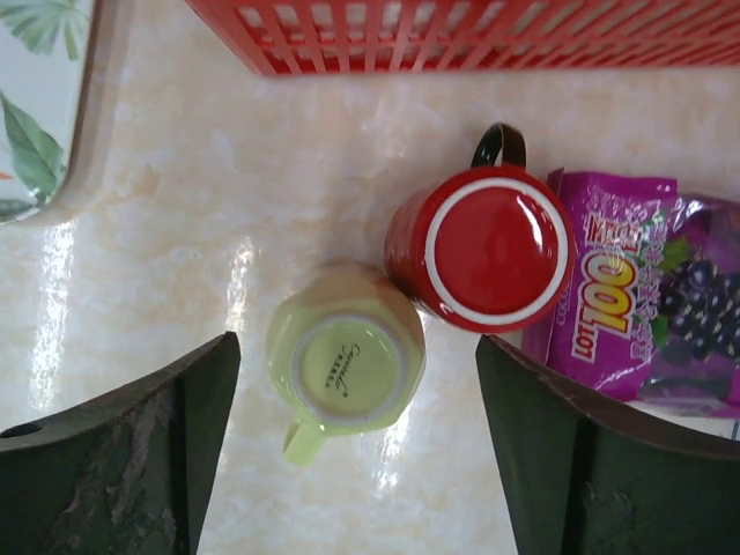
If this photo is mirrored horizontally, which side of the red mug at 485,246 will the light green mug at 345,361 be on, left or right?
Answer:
Right.
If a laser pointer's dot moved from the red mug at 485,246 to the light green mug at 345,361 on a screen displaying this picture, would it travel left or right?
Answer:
Left.
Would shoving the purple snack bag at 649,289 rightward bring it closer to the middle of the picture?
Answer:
No.
